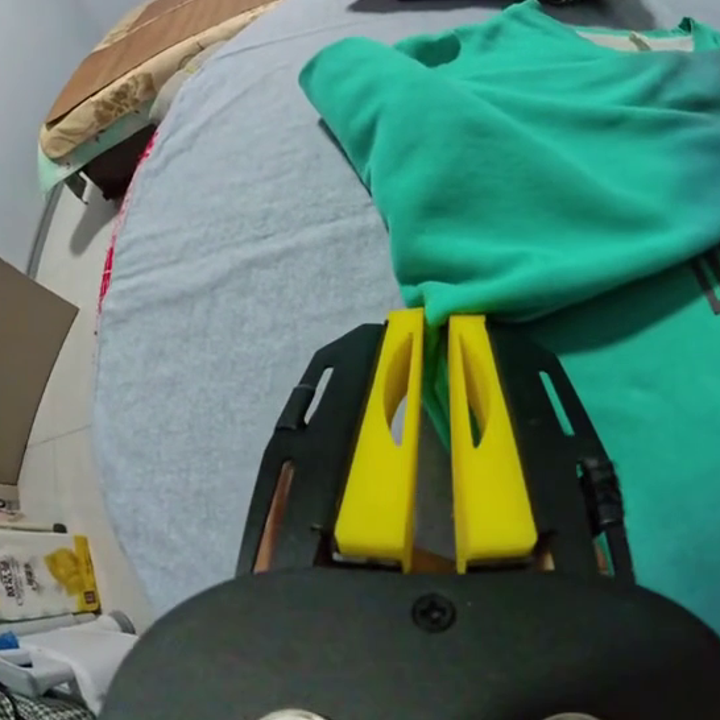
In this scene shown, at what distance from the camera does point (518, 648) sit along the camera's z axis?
43 millimetres

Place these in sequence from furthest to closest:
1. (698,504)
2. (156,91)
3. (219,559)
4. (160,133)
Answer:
(156,91), (160,133), (219,559), (698,504)

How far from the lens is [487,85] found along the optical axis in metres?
0.23

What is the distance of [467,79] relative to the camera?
9.57 inches

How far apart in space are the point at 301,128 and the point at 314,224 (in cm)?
11.5

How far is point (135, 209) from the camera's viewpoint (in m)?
0.30

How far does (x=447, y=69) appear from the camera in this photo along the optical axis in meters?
0.26

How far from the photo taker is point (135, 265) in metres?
0.28

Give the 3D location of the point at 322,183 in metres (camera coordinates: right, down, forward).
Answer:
(-0.031, -0.127, 0.254)

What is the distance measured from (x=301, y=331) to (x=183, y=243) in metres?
0.14

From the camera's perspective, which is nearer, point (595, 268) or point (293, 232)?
point (595, 268)

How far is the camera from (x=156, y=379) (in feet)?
0.78

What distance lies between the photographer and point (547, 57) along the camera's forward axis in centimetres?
24.0

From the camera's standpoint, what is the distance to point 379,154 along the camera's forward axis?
206 mm

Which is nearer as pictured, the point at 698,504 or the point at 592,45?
the point at 698,504

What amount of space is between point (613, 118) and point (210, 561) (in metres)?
0.39

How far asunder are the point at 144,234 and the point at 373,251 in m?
0.21

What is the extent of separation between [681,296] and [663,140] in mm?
124

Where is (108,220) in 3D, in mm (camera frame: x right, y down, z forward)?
(-1434, -715, 1759)

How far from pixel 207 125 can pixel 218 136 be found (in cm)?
3.2

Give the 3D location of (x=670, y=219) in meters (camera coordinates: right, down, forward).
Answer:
(0.187, -0.084, 0.163)

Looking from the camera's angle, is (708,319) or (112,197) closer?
(708,319)

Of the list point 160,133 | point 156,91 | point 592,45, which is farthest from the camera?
point 156,91
